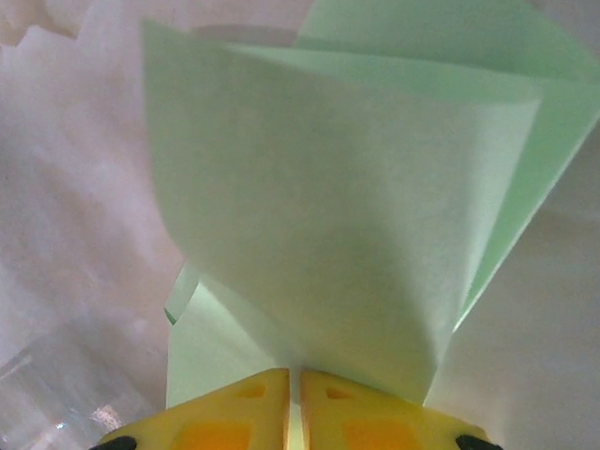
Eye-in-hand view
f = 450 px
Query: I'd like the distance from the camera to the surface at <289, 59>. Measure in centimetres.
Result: roughly 6.6cm
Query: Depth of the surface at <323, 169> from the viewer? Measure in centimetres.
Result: roughly 7.1cm
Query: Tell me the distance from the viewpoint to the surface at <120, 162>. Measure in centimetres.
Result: roughly 10.1cm
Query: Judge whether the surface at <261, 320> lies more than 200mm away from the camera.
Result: nope
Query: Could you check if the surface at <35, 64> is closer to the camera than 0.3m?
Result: yep
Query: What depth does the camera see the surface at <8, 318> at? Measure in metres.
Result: roughly 0.191m
